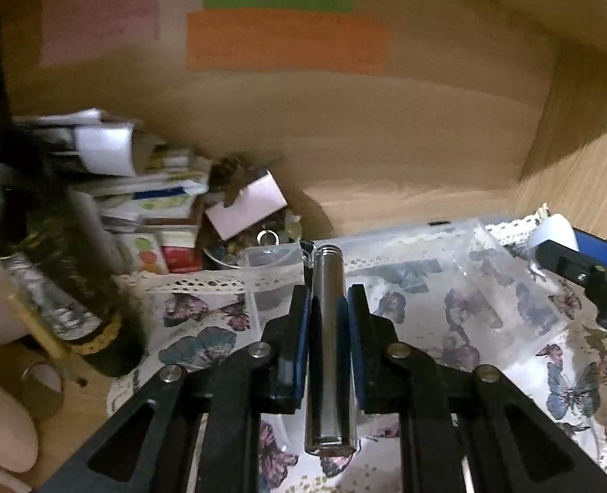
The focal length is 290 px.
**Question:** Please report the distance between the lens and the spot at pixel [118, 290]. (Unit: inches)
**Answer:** 8.4 in

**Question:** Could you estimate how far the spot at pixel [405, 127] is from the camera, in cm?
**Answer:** 32.0 cm

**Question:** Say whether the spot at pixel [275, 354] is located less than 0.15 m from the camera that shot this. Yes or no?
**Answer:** yes

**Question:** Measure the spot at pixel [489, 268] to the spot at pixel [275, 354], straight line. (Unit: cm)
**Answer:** 36.0 cm

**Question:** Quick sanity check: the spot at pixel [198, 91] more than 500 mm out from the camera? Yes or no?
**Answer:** no

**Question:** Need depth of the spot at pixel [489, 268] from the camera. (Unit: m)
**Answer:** 0.333 m

